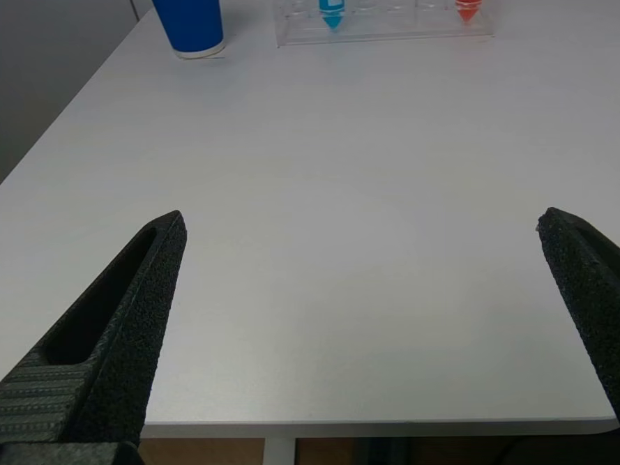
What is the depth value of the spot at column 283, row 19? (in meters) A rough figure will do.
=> It's about 0.53 meters away.
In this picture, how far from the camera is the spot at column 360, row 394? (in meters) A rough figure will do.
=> Estimated at 0.22 meters.
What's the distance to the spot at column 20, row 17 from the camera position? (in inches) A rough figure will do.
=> Roughly 28 inches from the viewpoint.
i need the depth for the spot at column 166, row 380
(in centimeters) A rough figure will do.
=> Looks like 24 centimeters.
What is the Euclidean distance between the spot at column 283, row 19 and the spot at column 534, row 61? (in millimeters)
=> I get 283 millimeters.
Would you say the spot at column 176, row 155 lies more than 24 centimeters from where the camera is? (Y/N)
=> Y
